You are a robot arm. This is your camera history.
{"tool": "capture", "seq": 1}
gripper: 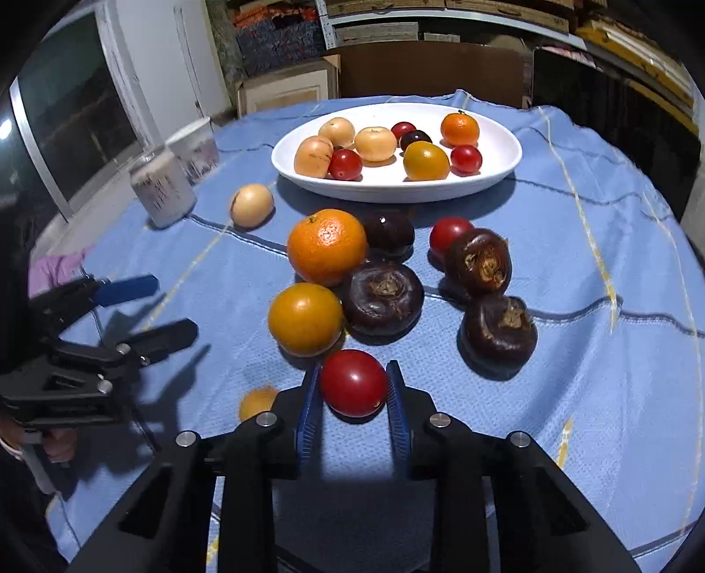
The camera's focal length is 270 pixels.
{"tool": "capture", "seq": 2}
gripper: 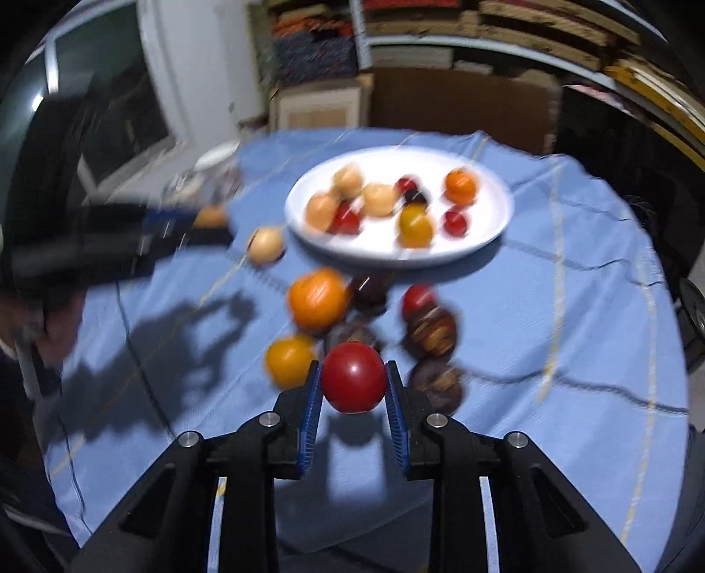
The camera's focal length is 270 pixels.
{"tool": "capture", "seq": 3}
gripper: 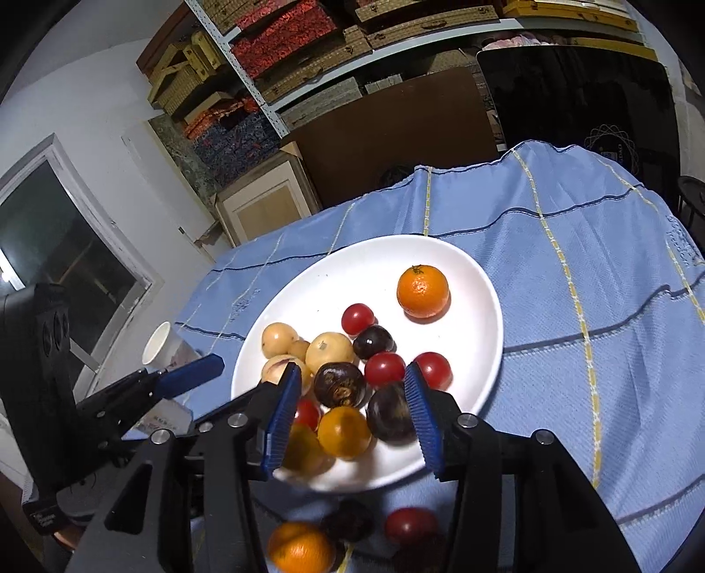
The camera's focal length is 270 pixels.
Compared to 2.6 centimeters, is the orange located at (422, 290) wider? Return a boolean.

True

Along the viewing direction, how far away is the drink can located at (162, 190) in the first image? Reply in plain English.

The camera is 22.9 centimeters from the drink can located at (162, 190) in the first image.

